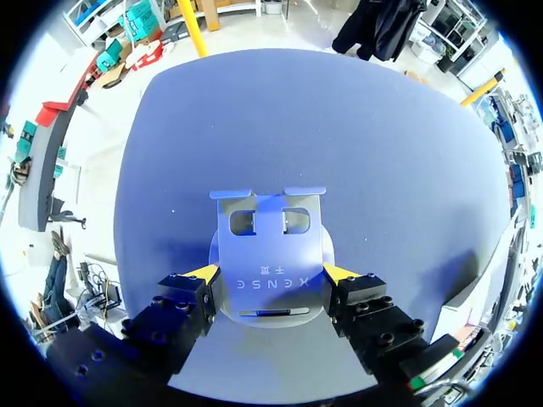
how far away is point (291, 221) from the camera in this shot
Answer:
10.3 centimetres.
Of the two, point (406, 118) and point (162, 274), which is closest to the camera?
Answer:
Point (162, 274).
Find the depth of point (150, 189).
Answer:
17.6 centimetres.
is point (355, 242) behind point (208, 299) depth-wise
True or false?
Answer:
True.
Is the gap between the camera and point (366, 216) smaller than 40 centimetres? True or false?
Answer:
True.
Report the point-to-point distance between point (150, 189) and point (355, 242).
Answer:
24.1 centimetres.
